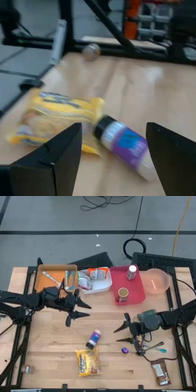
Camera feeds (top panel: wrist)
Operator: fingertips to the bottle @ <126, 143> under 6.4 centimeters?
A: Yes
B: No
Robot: B
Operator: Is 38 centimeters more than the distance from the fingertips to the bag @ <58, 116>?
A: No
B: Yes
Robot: B
